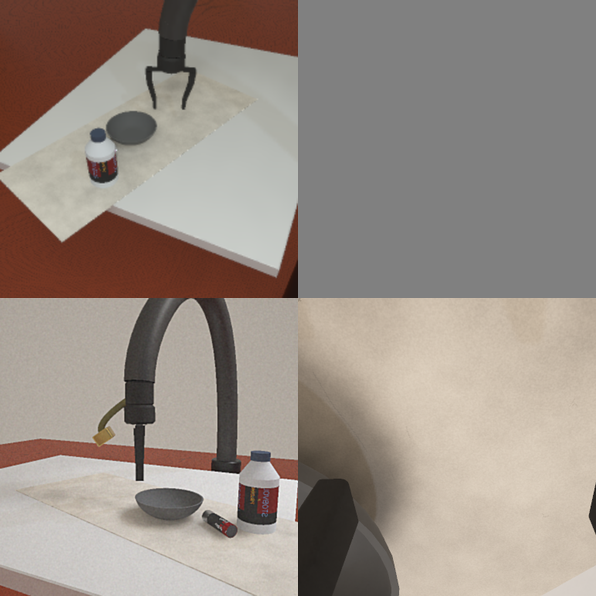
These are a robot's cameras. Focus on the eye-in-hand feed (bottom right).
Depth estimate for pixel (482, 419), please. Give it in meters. Approximately 0.133 m.
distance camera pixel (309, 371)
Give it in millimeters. Roughly 128 mm.
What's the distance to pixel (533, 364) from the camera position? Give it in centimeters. That's 12.0 cm.
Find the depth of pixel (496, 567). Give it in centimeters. The depth is 18.0 cm.
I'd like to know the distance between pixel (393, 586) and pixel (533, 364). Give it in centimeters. About 9.6 cm, straight-line.
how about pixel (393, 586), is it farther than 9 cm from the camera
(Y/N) Y.
